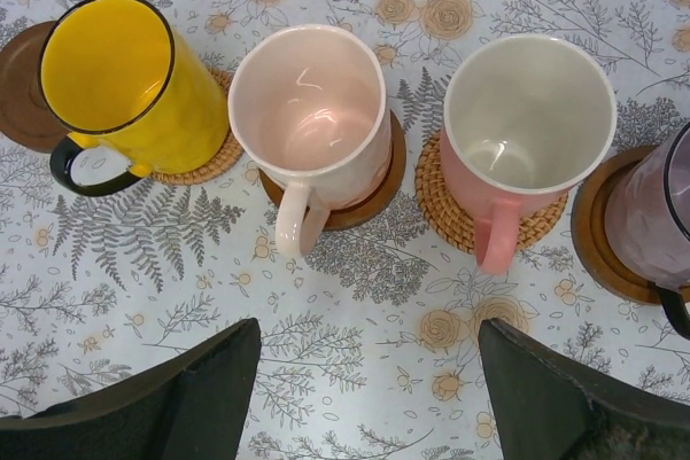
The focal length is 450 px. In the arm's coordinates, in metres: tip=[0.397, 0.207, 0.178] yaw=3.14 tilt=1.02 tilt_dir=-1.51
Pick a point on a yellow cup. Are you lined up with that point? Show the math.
Yellow cup: pixel (123, 82)
Spot straight below the gripper: (398, 335)
Offset right in the image ~ -0.189 m
Offset up in the image ~ 0.179 m
Image right, in the arm's axes = (cos(yaw), sin(yaw)) = (cos(3.14), sin(3.14)) = (-1.000, 0.002)
Image up, in the arm's axes = (-sin(yaw), cos(yaw)) = (-0.002, -1.000)
Move = offset right * image right + offset up * image up = -0.189 * (-1.000, 0.002) + 0.179 * (-0.002, -1.000) = (0.189, -0.179) m
Goal = tip + move = (0.397, 0.207) + (0.189, -0.179) = (0.586, 0.028) m
Distance to move = sqrt(0.189**2 + (-0.179)**2) = 0.260 m
Lined up (within 0.02 m)? 0.260 >= 0.02, so no
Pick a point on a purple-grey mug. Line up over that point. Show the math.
Purple-grey mug: pixel (669, 216)
Spot straight below the gripper: (398, 335)
Offset right in the image ~ 0.140 m
Offset up in the image ~ 0.056 m
Image right, in the arm's axes = (cos(yaw), sin(yaw)) = (cos(3.14), sin(3.14)) = (-1.000, 0.002)
Image up, in the arm's axes = (-sin(yaw), cos(yaw)) = (-0.002, -1.000)
Move = offset right * image right + offset up * image up = 0.140 * (-1.000, 0.002) + 0.056 * (-0.002, -1.000) = (-0.140, -0.056) m
Goal = tip + move = (0.397, 0.207) + (-0.140, -0.056) = (0.257, 0.151) m
Distance to move = sqrt((-0.140)**2 + (-0.056)**2) = 0.151 m
Lined up already (within 0.02 m)? 0.151 >= 0.02, so no
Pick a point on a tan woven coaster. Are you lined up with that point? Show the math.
Tan woven coaster: pixel (444, 216)
Spot straight below the gripper: (398, 335)
Offset right in the image ~ 0.035 m
Offset up in the image ~ 0.083 m
Image right, in the arm's axes = (cos(yaw), sin(yaw)) = (cos(3.14), sin(3.14)) = (-1.000, 0.002)
Image up, in the arm's axes = (-sin(yaw), cos(yaw)) = (-0.002, -1.000)
Move = offset right * image right + offset up * image up = 0.035 * (-1.000, 0.002) + 0.083 * (-0.002, -1.000) = (-0.035, -0.083) m
Goal = tip + move = (0.397, 0.207) + (-0.035, -0.083) = (0.362, 0.124) m
Distance to move = sqrt((-0.035)**2 + (-0.083)**2) = 0.090 m
Lined up (within 0.02 m)? 0.090 >= 0.02, so no
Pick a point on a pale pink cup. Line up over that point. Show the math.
Pale pink cup: pixel (529, 102)
Spot straight below the gripper: (398, 335)
Offset right in the image ~ 0.083 m
Offset up in the image ~ 0.135 m
Image right, in the arm's axes = (cos(yaw), sin(yaw)) = (cos(3.14), sin(3.14)) = (-1.000, 0.002)
Image up, in the arm's axes = (-sin(yaw), cos(yaw)) = (-0.002, -1.000)
Move = offset right * image right + offset up * image up = 0.083 * (-1.000, 0.002) + 0.135 * (-0.002, -1.000) = (-0.083, -0.135) m
Goal = tip + move = (0.397, 0.207) + (-0.083, -0.135) = (0.314, 0.072) m
Distance to move = sqrt((-0.083)**2 + (-0.135)**2) = 0.158 m
Lined up already (within 0.02 m)? 0.158 >= 0.02, so no
